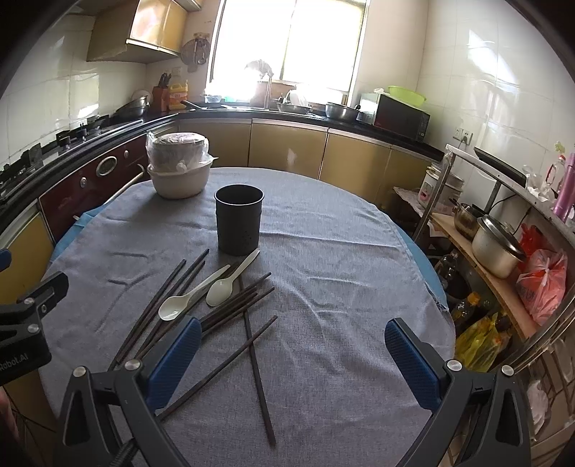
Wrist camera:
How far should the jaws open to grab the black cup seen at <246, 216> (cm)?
I'd estimate 7.1 cm.
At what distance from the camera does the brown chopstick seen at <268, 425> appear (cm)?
Its depth is about 17.9 cm.
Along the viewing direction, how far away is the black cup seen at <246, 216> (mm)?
Close to 332 mm.
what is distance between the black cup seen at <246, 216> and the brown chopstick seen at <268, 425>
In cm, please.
My estimate is 28.6 cm.
